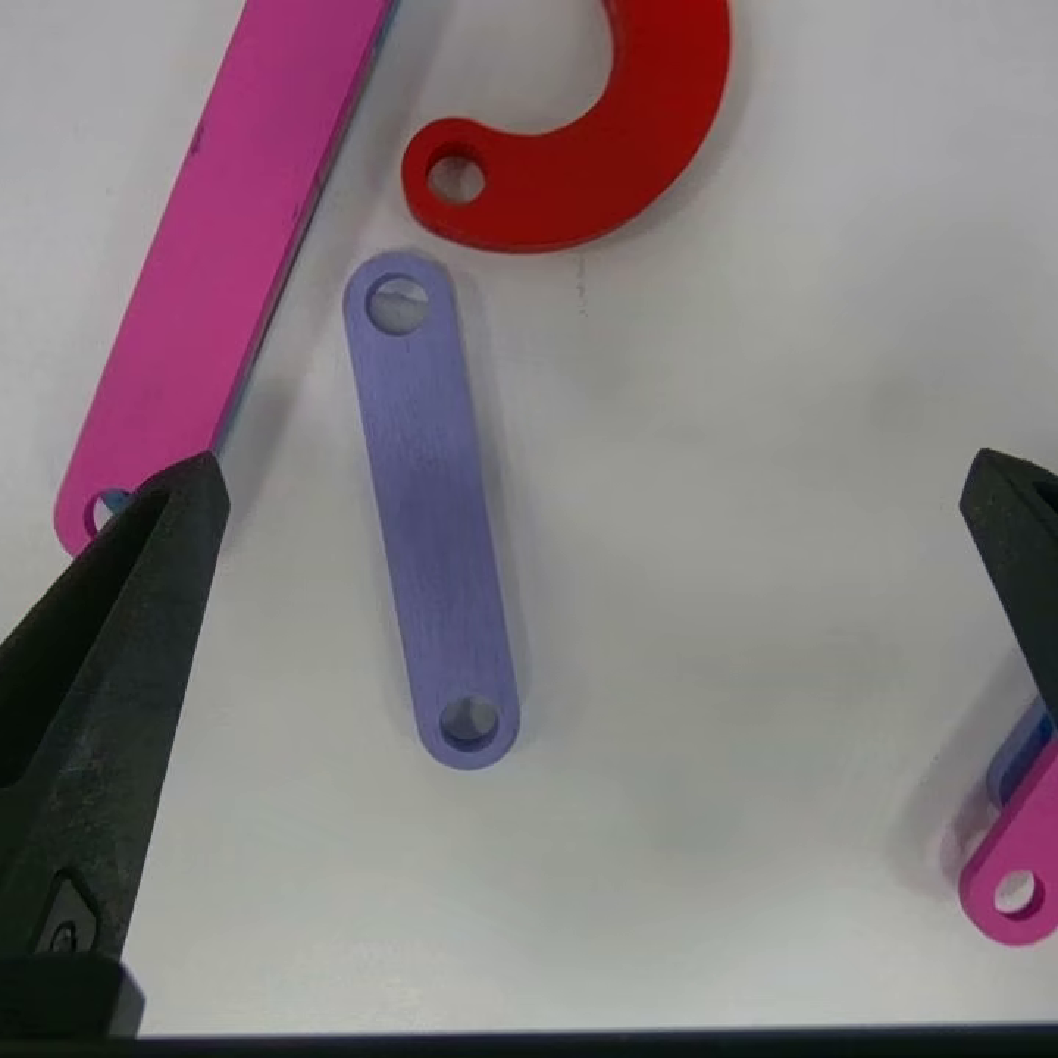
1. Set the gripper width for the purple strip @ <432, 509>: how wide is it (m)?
0.019
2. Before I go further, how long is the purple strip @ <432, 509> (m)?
0.088
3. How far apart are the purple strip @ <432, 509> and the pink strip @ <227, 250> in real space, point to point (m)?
0.052
